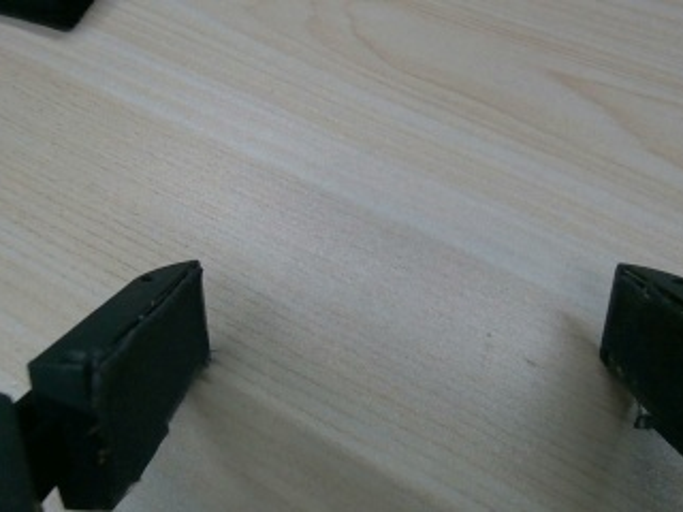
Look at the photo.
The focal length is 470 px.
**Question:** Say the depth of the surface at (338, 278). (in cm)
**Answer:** It's about 11.1 cm away.

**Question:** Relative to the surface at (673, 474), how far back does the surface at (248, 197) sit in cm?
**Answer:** Around 3.4 cm, I think.

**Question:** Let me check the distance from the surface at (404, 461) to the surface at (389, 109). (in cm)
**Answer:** About 9.4 cm apart.

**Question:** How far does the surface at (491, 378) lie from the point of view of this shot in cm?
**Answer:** 9.9 cm, roughly.

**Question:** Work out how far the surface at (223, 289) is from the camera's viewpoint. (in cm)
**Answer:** I'd say 11.1 cm.

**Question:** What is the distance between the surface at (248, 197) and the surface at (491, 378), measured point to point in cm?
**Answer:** It comes to 7.4 cm.

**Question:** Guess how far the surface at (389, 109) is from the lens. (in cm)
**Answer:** About 13.4 cm from the camera.

